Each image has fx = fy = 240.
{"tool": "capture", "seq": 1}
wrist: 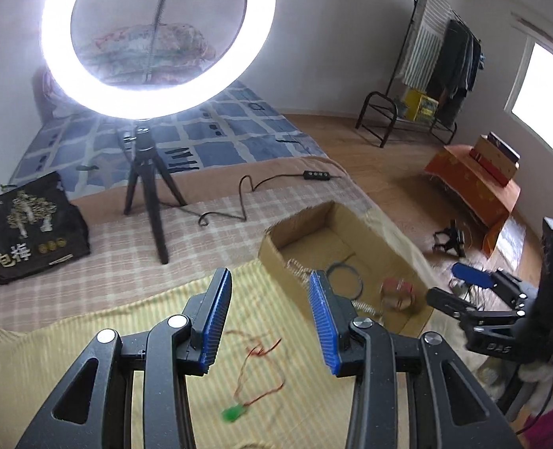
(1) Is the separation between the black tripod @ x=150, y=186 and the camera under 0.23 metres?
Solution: no
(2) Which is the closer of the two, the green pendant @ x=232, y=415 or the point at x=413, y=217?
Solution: the green pendant @ x=232, y=415
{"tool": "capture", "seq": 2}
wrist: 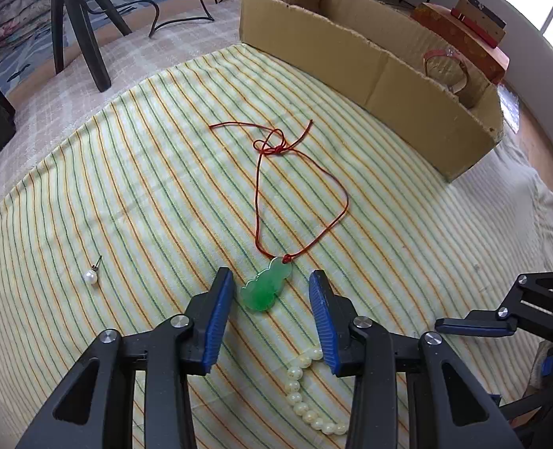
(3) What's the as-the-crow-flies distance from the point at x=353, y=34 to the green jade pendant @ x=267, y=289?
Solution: about 0.175 metres
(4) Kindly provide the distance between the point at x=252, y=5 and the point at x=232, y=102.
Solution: about 0.102 metres
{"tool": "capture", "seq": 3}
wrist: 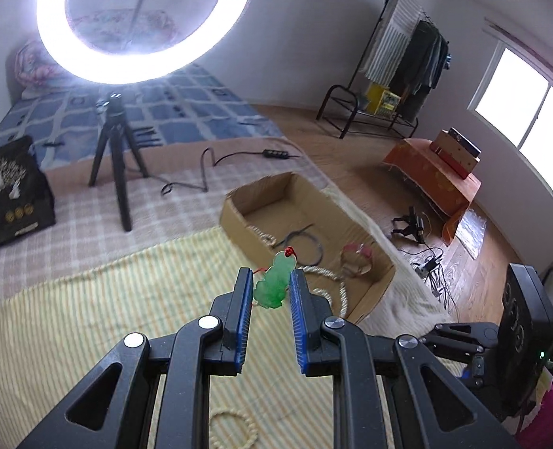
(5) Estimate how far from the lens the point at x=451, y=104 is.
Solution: about 2.190 metres
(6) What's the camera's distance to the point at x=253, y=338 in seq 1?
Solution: about 0.296 metres
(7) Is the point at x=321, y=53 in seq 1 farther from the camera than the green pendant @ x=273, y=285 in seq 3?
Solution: yes
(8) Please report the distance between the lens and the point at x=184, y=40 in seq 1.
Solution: about 0.702 metres
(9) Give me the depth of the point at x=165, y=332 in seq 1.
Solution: about 0.070 metres
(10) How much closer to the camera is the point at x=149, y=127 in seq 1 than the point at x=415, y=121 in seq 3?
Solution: 2.246 metres
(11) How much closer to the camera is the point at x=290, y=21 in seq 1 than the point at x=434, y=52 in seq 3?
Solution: 0.246 metres
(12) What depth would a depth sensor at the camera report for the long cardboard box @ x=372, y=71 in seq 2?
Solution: about 0.143 metres
